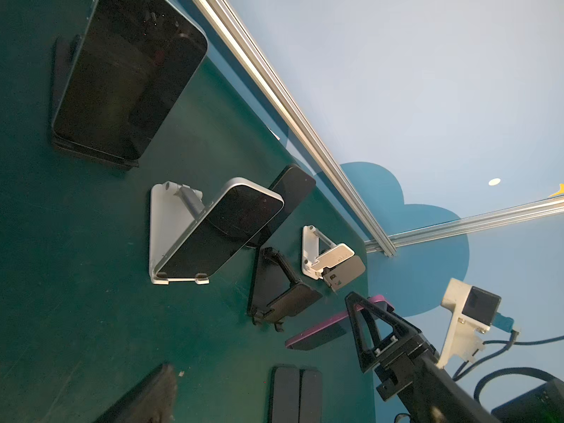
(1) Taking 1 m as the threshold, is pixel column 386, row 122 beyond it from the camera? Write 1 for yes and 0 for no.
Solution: 0
